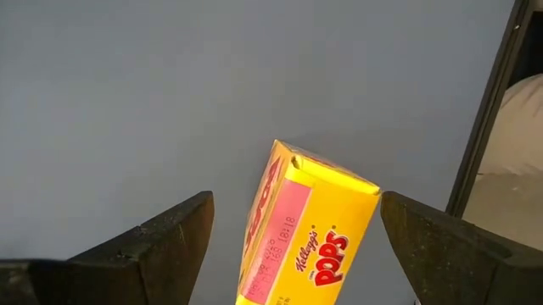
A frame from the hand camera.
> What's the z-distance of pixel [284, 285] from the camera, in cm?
Maybe 11.8cm.
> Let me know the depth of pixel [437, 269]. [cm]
7.5cm or so.
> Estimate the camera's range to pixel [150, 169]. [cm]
Close to 23.8cm.
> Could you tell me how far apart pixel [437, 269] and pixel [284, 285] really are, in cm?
Approximately 6.4cm.
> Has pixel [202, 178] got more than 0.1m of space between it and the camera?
Yes.
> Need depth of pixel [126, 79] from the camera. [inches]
I'd estimate 8.9in.
